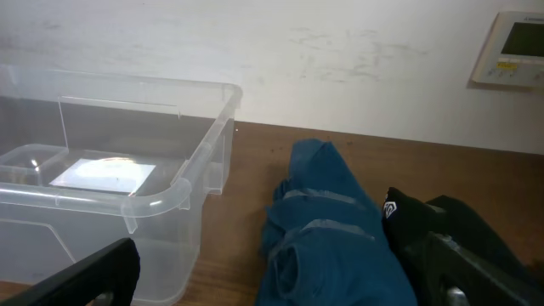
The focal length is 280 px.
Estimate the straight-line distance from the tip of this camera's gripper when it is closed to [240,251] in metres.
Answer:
0.238

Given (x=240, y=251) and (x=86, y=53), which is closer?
(x=240, y=251)

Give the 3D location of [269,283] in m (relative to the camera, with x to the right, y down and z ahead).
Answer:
(0.000, 0.111, 0.232)

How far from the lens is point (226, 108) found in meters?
0.329

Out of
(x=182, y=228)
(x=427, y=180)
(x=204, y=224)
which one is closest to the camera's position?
(x=182, y=228)

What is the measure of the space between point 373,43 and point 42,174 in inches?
23.88

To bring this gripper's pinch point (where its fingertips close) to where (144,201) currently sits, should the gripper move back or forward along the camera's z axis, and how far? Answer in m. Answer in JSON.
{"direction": "forward", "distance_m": 0.085}

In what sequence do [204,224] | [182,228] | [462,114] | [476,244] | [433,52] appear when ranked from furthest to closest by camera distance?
[462,114], [433,52], [204,224], [476,244], [182,228]

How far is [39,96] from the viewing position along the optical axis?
0.431 meters

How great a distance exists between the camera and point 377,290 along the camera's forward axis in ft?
0.649

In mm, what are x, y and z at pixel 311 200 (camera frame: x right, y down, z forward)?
(45, 52, 296)

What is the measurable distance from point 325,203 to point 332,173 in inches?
2.22

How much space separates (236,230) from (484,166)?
51.2cm

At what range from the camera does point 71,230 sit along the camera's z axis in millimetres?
204

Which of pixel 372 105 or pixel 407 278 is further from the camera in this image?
pixel 372 105

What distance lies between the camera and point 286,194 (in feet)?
1.036

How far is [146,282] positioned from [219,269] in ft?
0.265

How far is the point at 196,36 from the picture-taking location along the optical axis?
0.566m

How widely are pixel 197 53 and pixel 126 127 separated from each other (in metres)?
0.232

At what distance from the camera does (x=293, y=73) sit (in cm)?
57.9

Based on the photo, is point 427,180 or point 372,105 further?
point 372,105

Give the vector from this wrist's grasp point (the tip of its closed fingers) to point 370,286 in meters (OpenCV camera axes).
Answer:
(0.073, 0.063, 0.104)

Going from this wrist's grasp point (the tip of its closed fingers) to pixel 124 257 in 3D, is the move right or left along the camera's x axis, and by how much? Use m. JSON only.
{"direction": "left", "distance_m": 0.042}

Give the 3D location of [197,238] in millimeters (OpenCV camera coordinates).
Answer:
(-76, 91, 291)

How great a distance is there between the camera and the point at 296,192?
1.031 ft

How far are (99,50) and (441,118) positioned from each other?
2.485 feet

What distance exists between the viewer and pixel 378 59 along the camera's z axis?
0.547 meters
